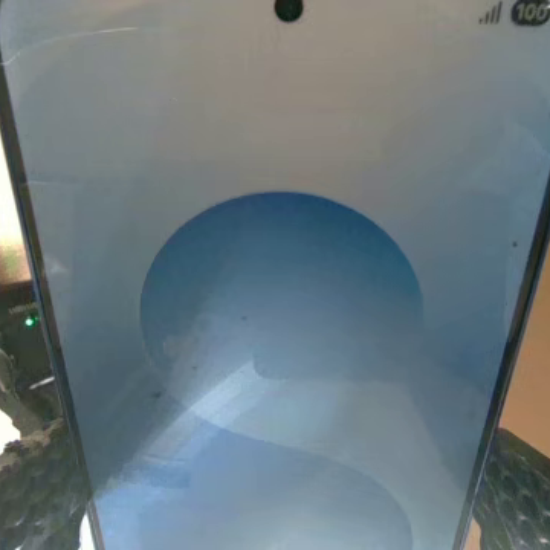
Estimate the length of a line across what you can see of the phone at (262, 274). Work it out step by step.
True size ≈ 7.5 cm
Endpoints: (34, 274), (537, 274)
Apparent size = 537 - 34 = 503 px
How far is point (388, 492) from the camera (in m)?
0.090
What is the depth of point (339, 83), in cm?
6.3
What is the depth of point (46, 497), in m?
0.077
